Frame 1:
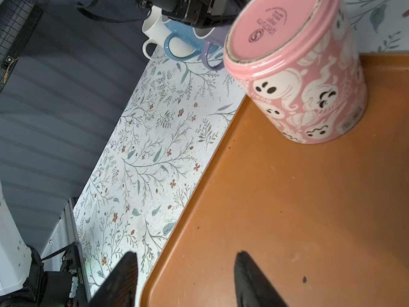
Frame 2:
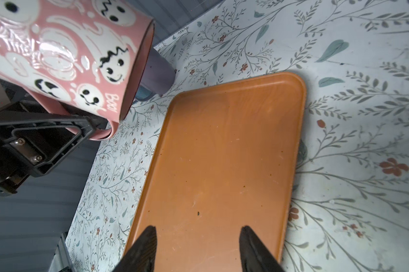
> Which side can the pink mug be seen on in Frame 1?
right
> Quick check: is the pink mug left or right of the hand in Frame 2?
left
